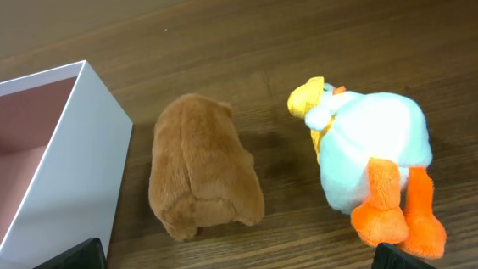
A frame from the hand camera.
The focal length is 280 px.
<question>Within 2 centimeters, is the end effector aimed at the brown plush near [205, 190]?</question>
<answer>No</answer>
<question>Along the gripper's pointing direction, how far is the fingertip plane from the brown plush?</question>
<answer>7.9 centimeters</answer>
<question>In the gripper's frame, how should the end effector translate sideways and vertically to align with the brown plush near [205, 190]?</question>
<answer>Left: 2.5 centimeters and down: 2.5 centimeters</answer>
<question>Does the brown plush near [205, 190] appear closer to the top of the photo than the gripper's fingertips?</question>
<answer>Yes</answer>
